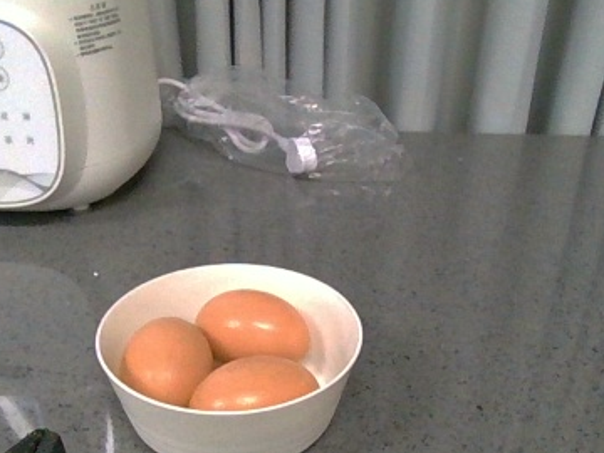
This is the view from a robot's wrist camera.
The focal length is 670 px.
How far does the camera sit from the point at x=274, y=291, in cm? 34.3 centimeters.
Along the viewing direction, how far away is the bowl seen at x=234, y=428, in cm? 25.3 centimeters.
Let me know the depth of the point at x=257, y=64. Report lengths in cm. 71.1 centimeters.
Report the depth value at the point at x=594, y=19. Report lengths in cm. 69.3 centimeters.
